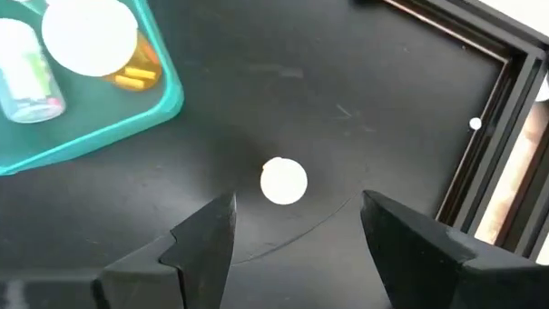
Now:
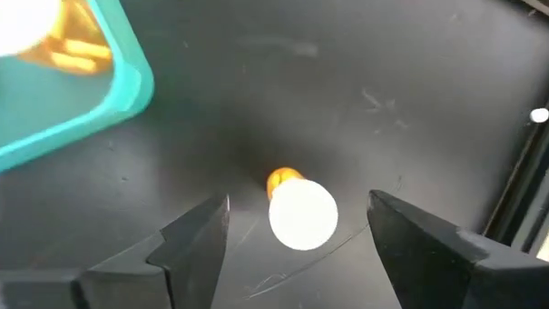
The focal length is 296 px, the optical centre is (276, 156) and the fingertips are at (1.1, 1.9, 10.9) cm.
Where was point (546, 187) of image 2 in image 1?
[480, 177]
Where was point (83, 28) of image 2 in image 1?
[138, 59]
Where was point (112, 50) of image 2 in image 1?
[164, 69]
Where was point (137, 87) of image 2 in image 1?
[176, 96]
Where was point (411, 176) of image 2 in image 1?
[375, 170]
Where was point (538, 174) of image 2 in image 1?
[475, 167]
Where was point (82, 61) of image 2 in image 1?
[133, 81]
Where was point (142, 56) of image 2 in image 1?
[177, 77]
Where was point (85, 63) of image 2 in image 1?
[137, 82]
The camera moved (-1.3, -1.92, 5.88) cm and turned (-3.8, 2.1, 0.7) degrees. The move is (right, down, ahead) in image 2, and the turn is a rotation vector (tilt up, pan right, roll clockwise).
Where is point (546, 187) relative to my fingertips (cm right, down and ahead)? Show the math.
Match in image 1: (480, 177)
Lens distortion: small
With the camera's turn undone = (480, 177) rotated by (3.8, -2.1, -0.7) degrees = (464, 155)
Shift in x = 464 - 546 = -82 px
Pixels from centre = 464 - 276 = 188 px
Depth = (focal length * move right - pixels from centre * move ahead) / shift = (296 * (-1.3) - 188 * 5.88) / (-82) = (-384.8 - 1105.44) / (-82) = -1490.24 / (-82) = 18.2 cm
Right of the camera: about 16.9 cm
Down from the camera: about 1.9 cm
From the fingertips = (right, down, depth) - fingertips = (16.9, 1.9, 18.2) - (1.1, 1.9, 10.9) = (15.8, 0.0, 7.3) cm
If I closed now, would that point be between the fingertips? no
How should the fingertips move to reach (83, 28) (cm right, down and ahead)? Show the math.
Match in image 1: (138, 59)
Lens distortion: small
With the camera's turn undone = (138, 59) rotated by (3.8, -2.1, -0.7) degrees = (120, 37)
Shift in x = 120 - 83 = 37 px
Pixels from centre = 120 - 276 = -156 px
Depth = (focal length * move right - pixels from centre * move ahead) / shift = (296 * (-1.3) - (-156) * 5.88) / 37 = (-384.8 - (-917.28)) / 37 = 532.48 / 37 = 14.4 cm
Right of the camera = (x - centre x) * depth / focal length = (83 - 276) * 14.4 / 296 = -9.4 cm
Down from the camera = (y - centre y) * depth / focal length = (28 - 156) * 14.4 / 296 = -6.2 cm
From the fingertips = (right, down, depth) - fingertips = (-9.4, -6.2, 14.4) - (1.1, 1.9, 10.9) = (-10.5, -8.1, 3.5) cm
If I closed now, would that point be between the fingertips? no
